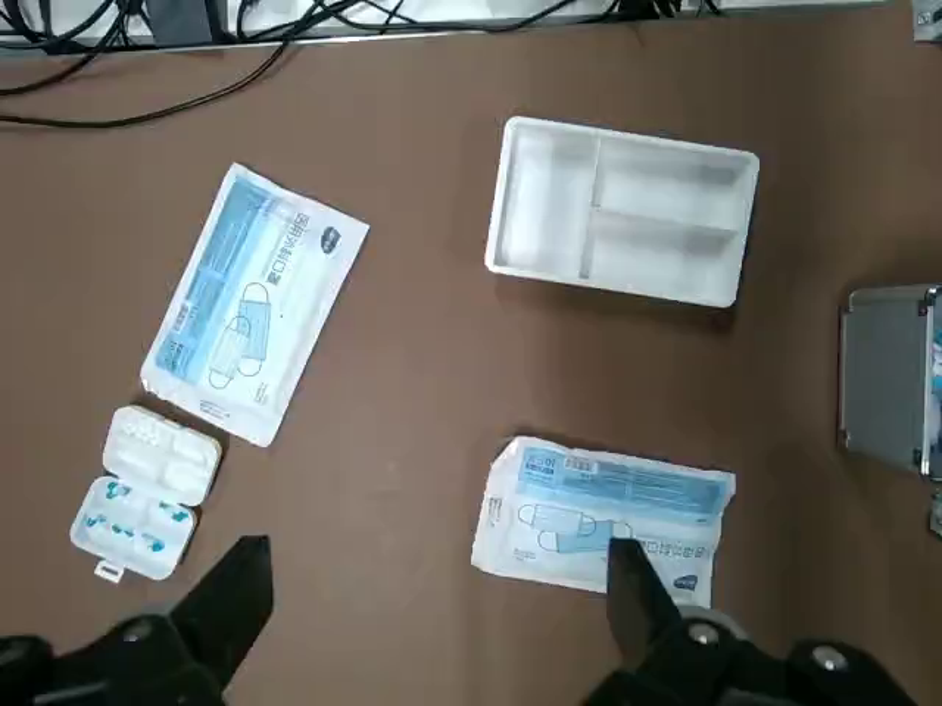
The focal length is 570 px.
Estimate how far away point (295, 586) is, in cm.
58.6
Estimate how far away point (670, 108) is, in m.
0.55
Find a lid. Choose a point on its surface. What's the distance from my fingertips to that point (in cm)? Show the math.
Where the fingertips would meet: pixel (443, 546), depth ~ 15.6 cm
Lid: pixel (168, 459), depth ~ 56.8 cm
Forward = object depth - fingertip depth = 56.8 - 15.6 = 41.2 cm
Right of the fingertips ~ -29.7 cm
Down from the fingertips ~ 4.8 cm
Straight-line distance = sqrt(forward**2 + right**2 + down**2) = sqrt(41.2**2 + (-29.7)**2 + 4.8**2) = 51.0 cm
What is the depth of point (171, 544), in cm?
57.7
